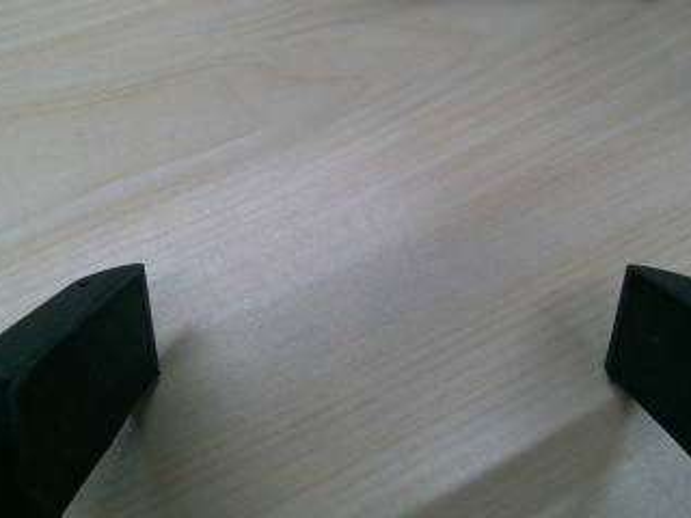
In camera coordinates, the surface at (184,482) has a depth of 0.087 m.
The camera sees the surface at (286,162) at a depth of 0.121 m.
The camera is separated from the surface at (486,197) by 0.118 m.
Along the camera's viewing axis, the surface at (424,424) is 0.093 m out.
